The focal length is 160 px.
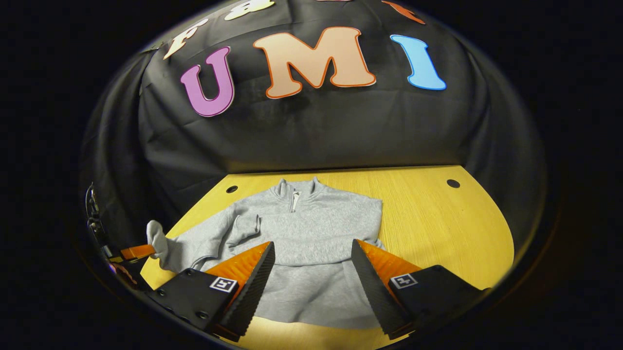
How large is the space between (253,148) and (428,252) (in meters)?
0.662

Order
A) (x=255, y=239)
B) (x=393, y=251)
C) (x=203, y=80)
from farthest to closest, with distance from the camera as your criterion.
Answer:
(x=203, y=80)
(x=255, y=239)
(x=393, y=251)

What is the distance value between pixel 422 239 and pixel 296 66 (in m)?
0.643

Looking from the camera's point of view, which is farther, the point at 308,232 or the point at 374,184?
the point at 374,184

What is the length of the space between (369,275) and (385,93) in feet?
1.828

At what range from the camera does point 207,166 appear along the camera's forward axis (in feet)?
2.031

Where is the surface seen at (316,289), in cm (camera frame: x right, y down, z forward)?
(0.7, 21.4, 20.2)

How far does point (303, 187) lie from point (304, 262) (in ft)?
0.945

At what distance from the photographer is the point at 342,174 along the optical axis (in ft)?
1.801

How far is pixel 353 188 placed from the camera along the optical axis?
1.540ft

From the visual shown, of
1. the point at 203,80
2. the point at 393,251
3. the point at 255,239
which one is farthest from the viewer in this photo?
the point at 203,80

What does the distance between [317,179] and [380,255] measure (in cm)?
44.1

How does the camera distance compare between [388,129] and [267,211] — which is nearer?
[267,211]

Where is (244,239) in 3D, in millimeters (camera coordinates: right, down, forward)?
(-156, 158, 310)

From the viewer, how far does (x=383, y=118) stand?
17.77 inches

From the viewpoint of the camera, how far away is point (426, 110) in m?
0.394

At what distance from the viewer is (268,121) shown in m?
0.506

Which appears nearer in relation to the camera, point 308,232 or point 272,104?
point 308,232

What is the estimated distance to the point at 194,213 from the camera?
1.520 feet

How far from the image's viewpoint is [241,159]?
0.602 metres

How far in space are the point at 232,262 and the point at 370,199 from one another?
367mm

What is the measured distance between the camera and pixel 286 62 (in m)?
0.363

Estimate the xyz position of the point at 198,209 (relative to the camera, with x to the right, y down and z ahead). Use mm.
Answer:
(-443, 135, 481)
